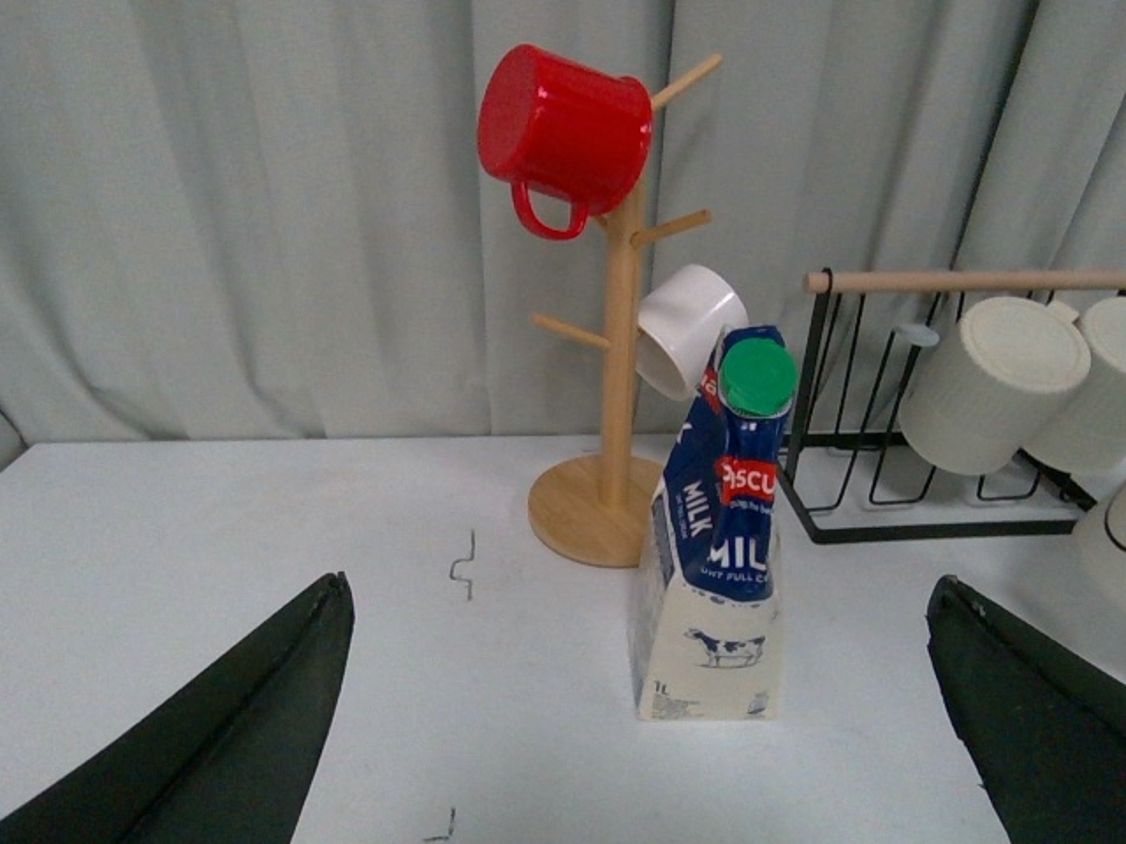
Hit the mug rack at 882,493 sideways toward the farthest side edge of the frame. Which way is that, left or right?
left
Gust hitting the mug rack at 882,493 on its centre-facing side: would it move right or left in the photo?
right
